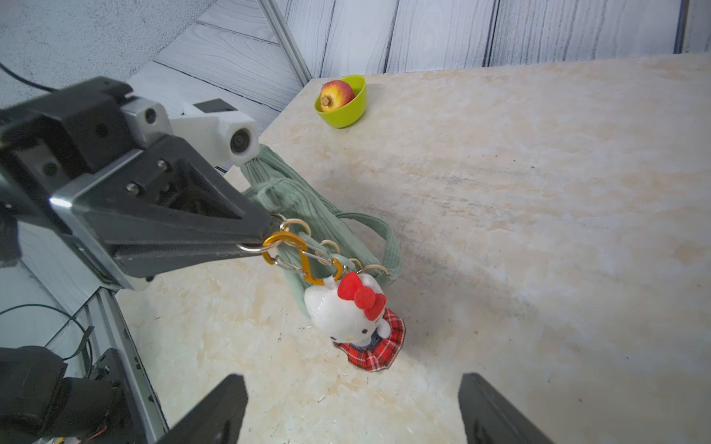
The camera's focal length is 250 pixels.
**how far is the bowl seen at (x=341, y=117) off the gripper centerline, left or right?
(A) right by 0.9 inches (B) left by 0.9 inches**
(B)

**remaining end effector advance to the bowl?
(A) 6.2 inches (B) 10.3 inches (C) 3.7 inches (D) 17.1 inches**
(D)

**Does the hand have to go higher or lower in its camera image to point at the bowl?
(A) down (B) up**
(B)

